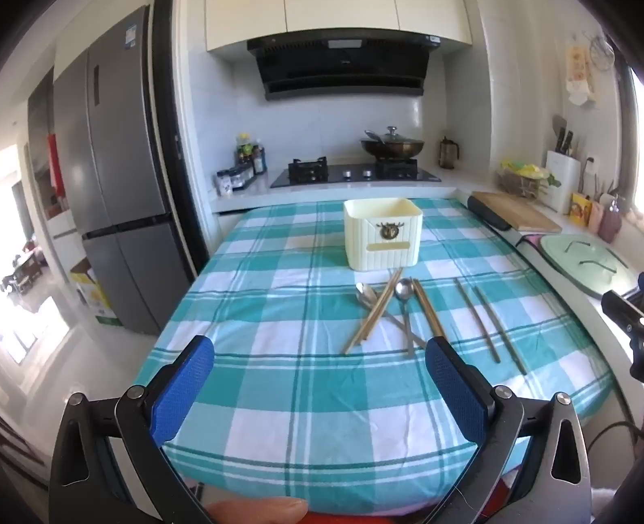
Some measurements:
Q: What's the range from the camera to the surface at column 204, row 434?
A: 9.5 in.
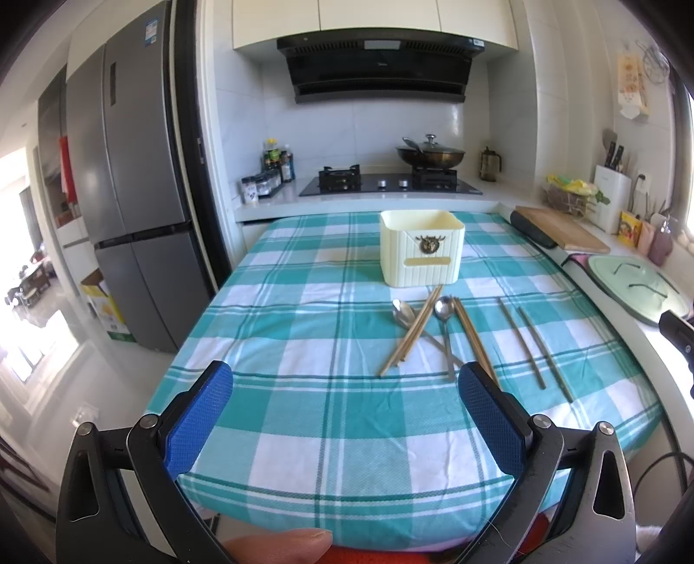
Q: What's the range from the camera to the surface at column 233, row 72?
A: 30.5 in.
